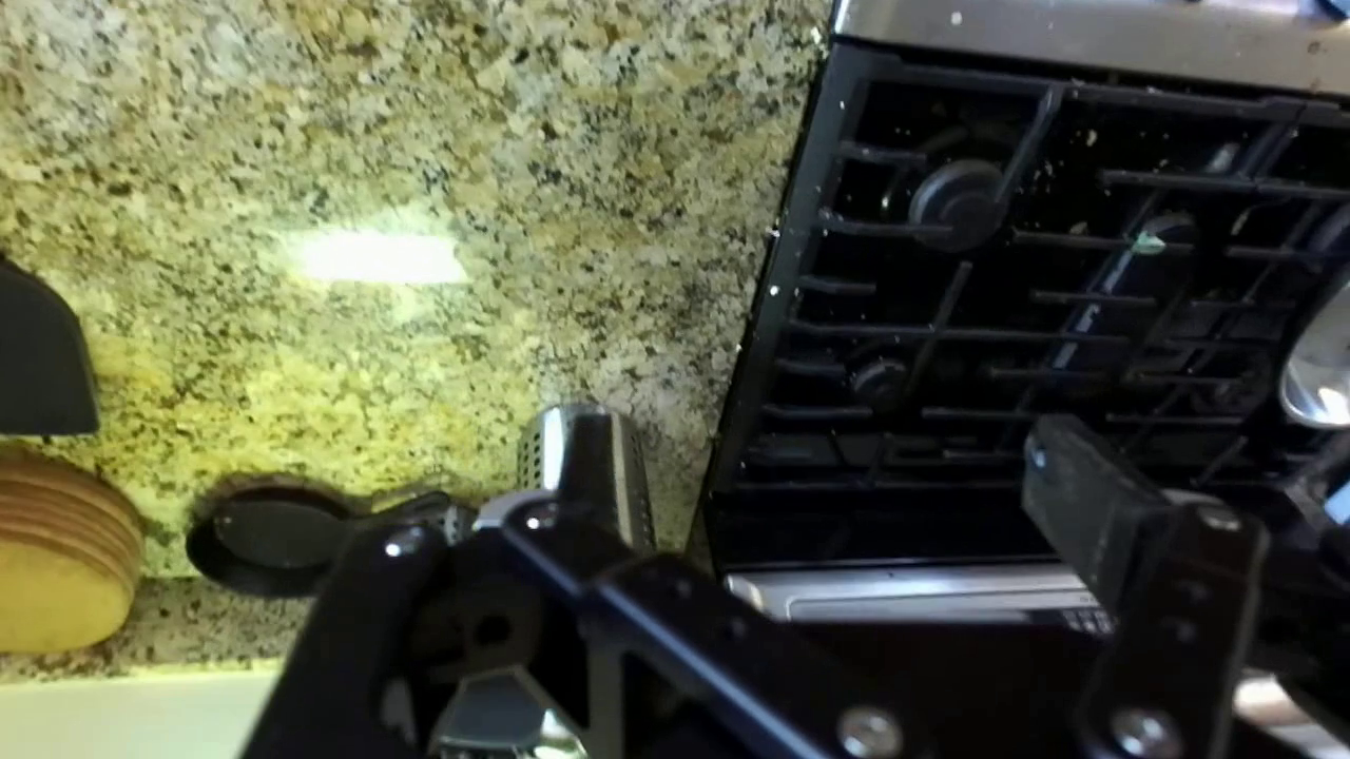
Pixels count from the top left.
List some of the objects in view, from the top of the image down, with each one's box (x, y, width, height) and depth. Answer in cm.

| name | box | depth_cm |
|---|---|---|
| black gas stove | [700, 37, 650, 535] | 65.4 |
| black plastic object | [0, 259, 98, 176] | 59.1 |
| round wooden coaster | [0, 448, 142, 89] | 63.5 |
| round wooden coaster | [0, 483, 143, 78] | 63.2 |
| black plastic object | [186, 484, 266, 114] | 76.6 |
| round wooden coaster | [0, 493, 140, 85] | 67.0 |
| round wooden coaster | [0, 517, 137, 75] | 66.8 |
| round wooden coaster | [0, 530, 132, 123] | 67.1 |

